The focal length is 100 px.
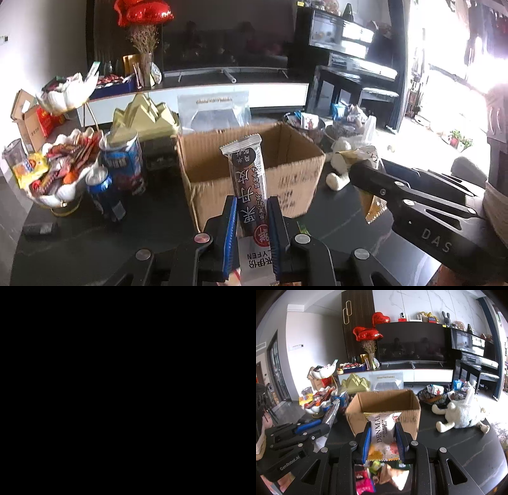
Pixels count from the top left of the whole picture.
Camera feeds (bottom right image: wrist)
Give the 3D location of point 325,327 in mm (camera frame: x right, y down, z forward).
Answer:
(-1815, -2206, 2007)

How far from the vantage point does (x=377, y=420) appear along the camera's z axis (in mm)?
109

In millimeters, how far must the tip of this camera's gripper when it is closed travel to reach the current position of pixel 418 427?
203

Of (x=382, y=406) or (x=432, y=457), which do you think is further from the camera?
(x=382, y=406)

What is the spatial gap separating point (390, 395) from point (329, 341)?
10.569 feet

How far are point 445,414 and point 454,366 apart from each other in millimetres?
1254

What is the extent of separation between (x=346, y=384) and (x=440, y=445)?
0.589 metres

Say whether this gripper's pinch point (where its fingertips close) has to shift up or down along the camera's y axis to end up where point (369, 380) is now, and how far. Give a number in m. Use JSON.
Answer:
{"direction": "up", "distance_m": 0.141}

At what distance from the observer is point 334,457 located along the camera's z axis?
0.198ft

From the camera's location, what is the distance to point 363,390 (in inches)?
22.21

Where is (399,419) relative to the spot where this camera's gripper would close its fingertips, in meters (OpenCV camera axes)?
(0.044, 0.026, 0.147)

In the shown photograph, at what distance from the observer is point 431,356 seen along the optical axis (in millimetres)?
1430

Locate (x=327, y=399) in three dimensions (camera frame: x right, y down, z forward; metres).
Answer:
(-0.313, 0.004, 0.482)

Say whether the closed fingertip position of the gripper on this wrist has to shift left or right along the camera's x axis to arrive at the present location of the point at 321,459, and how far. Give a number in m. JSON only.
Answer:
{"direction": "left", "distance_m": 0.048}

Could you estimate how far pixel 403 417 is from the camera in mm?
270

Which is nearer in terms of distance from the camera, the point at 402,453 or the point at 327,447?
the point at 402,453

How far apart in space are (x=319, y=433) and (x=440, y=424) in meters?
0.396

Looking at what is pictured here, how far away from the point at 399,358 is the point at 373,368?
47.0 centimetres

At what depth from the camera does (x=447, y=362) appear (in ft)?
4.440

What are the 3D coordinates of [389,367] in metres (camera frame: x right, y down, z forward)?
(0.099, -0.485, 1.480)

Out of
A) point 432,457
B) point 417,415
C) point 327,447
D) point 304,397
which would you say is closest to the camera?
point 432,457

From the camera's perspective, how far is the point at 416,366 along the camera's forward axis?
1390 mm

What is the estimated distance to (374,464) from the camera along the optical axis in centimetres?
26.3

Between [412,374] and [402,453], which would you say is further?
[412,374]

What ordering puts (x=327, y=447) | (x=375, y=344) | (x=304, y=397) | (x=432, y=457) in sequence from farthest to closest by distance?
(x=375, y=344) > (x=304, y=397) > (x=327, y=447) > (x=432, y=457)

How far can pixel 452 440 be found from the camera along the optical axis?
29.2cm

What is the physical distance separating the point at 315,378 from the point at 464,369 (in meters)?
2.254
